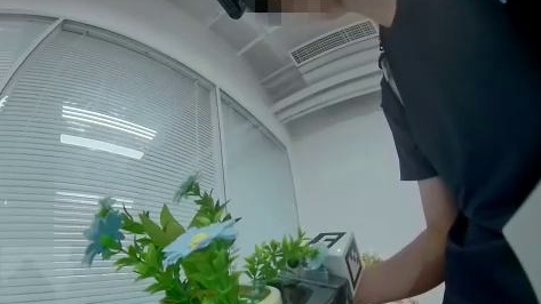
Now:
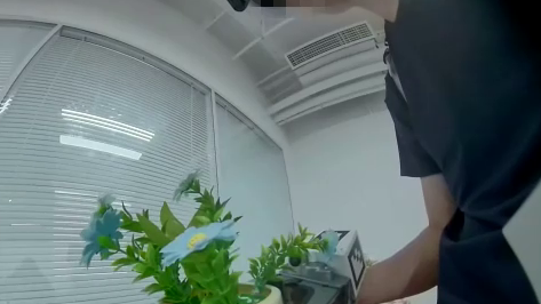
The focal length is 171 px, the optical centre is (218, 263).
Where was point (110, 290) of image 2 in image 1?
[112, 293]
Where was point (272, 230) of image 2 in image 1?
[274, 231]
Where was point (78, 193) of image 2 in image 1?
[78, 195]
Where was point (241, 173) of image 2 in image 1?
[247, 171]
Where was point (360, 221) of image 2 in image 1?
[361, 220]
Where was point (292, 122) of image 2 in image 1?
[295, 120]
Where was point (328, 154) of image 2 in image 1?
[333, 153]
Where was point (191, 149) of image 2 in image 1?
[196, 146]
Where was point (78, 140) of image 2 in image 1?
[78, 138]
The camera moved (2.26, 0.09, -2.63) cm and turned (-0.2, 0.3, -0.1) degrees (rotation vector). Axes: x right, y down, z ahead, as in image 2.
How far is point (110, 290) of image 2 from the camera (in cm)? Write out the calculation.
Match in image 1: (112, 293)
Lens distortion: too large to triangulate
Depth by eye ≈ 47.3 cm
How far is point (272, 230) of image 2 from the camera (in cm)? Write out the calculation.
Match in image 1: (274, 231)
Lens distortion: small
Corrected for the turn = (274, 231) rotated by (0.2, -0.3, 0.1) degrees = (273, 231)
Parallax in x = 273 − 272 = 1 px, too small to triangulate
Depth by eye ≈ 107.0 cm
